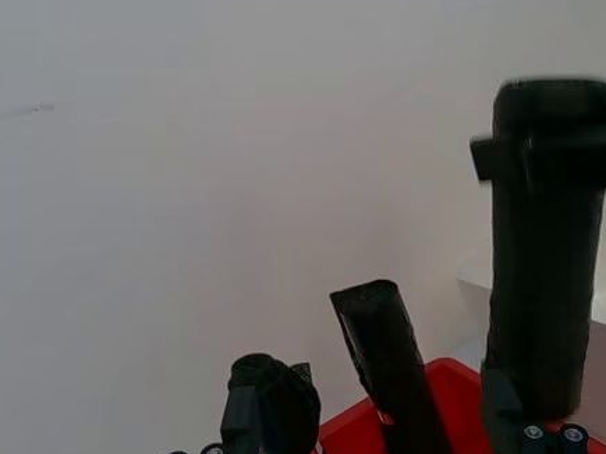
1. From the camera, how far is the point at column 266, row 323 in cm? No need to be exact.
49
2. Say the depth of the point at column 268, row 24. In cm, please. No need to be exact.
45
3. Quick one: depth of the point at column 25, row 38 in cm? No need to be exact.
39
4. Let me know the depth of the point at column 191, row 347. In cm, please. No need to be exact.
47
